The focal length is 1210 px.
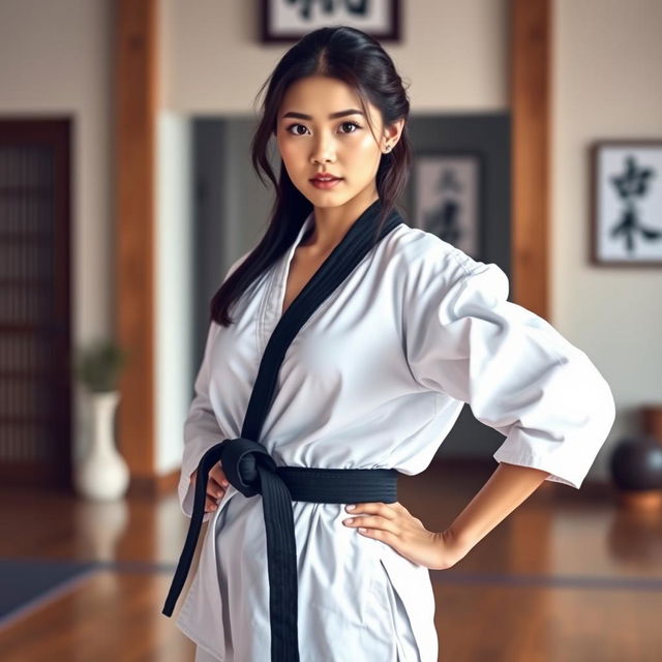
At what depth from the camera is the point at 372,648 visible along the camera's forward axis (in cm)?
151

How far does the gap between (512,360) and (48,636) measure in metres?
2.86

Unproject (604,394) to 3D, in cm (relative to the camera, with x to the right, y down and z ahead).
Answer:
(32, 8, 143)

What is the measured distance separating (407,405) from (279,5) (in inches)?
207

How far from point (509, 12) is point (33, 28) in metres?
2.62

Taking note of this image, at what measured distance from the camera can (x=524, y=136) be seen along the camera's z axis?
20.9ft

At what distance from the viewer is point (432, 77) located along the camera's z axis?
6.42 meters

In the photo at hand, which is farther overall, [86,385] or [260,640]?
[86,385]

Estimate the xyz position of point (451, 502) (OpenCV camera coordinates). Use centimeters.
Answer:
(64, 90, 638)

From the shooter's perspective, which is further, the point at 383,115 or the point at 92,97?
the point at 92,97

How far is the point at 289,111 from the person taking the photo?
61.3 inches

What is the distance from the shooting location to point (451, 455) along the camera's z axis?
7.87 metres

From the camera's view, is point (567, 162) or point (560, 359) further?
point (567, 162)

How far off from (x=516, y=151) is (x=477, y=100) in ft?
1.13

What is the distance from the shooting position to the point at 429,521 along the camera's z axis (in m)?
5.73

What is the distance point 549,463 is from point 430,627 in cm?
32

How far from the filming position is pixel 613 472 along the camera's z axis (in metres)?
6.22

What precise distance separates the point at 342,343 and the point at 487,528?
11.7 inches

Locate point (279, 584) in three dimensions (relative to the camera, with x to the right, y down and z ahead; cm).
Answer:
(-6, 32, 153)

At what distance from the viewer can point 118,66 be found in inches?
260

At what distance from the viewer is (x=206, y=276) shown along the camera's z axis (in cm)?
818
